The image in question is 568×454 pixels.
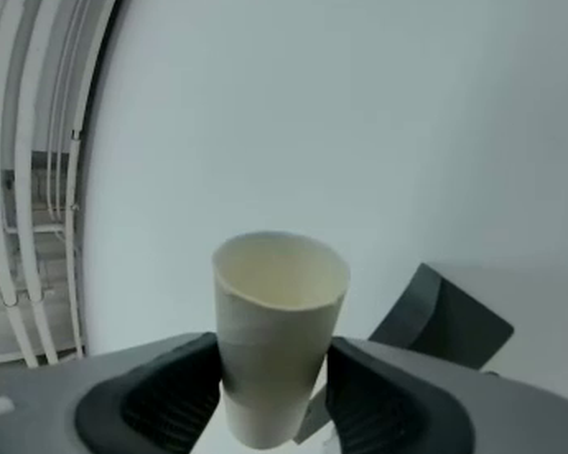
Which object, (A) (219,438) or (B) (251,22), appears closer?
(B) (251,22)

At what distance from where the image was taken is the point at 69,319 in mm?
1713

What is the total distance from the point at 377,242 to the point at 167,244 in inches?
16.52

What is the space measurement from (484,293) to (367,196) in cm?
13.1

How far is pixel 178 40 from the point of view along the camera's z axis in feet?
1.46

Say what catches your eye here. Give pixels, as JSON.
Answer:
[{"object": "tube", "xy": [277, 329]}]

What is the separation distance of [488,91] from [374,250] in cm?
17.0

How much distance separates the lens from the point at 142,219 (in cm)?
56.8

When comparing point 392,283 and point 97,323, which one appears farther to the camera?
point 97,323

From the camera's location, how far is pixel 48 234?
4.371 ft

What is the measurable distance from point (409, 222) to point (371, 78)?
0.14m

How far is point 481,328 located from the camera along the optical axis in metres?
0.16

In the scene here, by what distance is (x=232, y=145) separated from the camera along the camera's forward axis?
13.39 inches

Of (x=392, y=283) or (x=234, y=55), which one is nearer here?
(x=392, y=283)

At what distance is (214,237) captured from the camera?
1.230 feet

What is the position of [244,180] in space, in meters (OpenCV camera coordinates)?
(-0.053, -0.064, 0.329)

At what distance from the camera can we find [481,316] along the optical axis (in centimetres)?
16.1

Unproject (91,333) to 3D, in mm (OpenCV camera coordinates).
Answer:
(-1240, 712, 1303)
